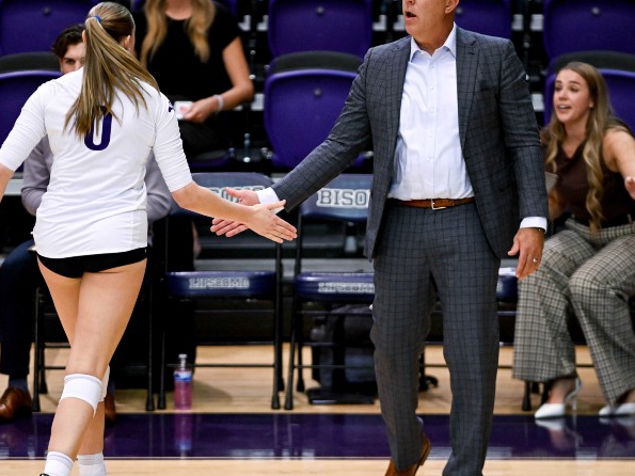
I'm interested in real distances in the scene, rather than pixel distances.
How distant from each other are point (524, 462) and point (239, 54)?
15.3 feet

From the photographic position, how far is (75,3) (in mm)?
14609

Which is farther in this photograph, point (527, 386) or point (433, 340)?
point (433, 340)

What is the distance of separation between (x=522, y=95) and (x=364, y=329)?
4375 mm

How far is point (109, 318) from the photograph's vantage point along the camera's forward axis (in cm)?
712

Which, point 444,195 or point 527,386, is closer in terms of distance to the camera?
point 444,195

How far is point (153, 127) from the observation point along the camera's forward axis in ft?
23.4

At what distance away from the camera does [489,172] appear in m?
7.53

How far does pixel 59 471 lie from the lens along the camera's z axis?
6805mm

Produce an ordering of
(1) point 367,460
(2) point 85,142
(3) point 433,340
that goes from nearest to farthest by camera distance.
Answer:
(2) point 85,142, (1) point 367,460, (3) point 433,340

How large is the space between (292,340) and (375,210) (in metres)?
3.78

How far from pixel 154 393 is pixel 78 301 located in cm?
431

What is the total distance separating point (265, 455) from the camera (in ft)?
31.2

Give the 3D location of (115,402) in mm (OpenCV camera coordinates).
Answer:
(-932, 762, 11566)

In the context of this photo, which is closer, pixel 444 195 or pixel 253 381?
pixel 444 195

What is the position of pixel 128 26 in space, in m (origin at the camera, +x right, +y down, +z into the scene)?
(-0.54, -0.61, 7.15)

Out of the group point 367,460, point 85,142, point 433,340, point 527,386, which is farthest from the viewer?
point 433,340

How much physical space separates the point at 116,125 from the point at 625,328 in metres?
4.55

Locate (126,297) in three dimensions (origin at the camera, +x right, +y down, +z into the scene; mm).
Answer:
(-549, 170, 7187)

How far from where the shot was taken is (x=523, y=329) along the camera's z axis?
440 inches

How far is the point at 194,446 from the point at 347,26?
18.0 ft

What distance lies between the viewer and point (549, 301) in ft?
36.6

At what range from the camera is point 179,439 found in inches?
395
